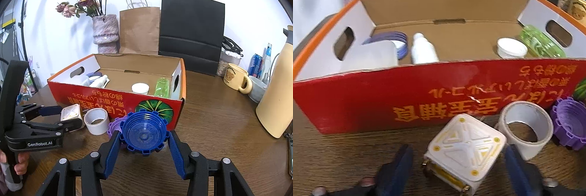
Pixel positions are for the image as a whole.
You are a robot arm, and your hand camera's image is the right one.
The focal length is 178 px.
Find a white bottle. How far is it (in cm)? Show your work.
Pixel: (423, 49)
Endpoints: (410, 49), (434, 46)
Size in the image = √((434 − 410)² + (49 − 46)²) = 24 px
Physical size ≈ 2.6 cm
Depth = focal length × physical size / size in the image = 178 × 2.6 / 24 = 19.3 cm
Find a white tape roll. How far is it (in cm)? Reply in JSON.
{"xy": [526, 129], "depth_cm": 15.5}
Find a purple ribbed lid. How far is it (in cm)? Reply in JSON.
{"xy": [573, 124], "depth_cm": 15.1}
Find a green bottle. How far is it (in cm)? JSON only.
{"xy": [542, 41], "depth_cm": 22.1}
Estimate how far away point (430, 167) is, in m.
0.12
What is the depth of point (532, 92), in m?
0.14
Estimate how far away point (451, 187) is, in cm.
11.8
